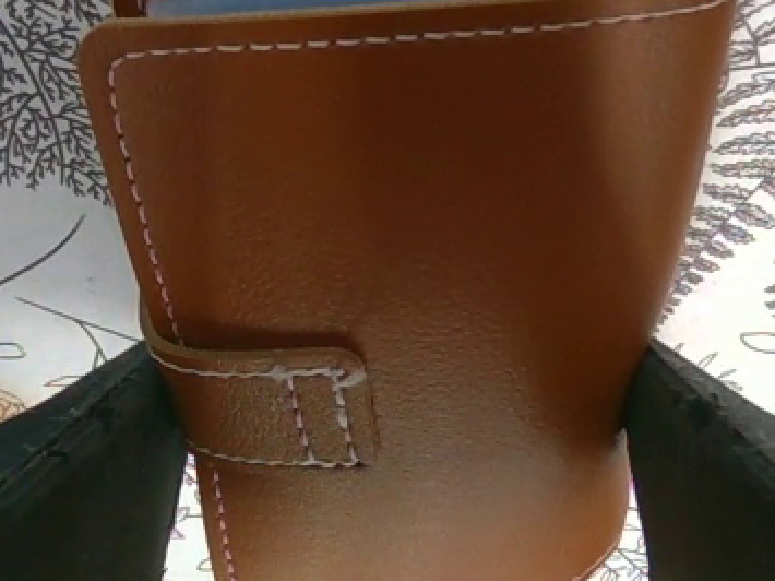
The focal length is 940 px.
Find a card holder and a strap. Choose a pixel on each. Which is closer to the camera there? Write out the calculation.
Card holder: at (402, 92), depth ≈ 9.9 cm
Strap: at (273, 405), depth ≈ 12.0 cm
Compare the depths: 9.9 < 12.0
Closer: card holder
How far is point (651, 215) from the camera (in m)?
0.12
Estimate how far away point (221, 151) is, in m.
0.10
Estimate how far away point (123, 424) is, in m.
0.11
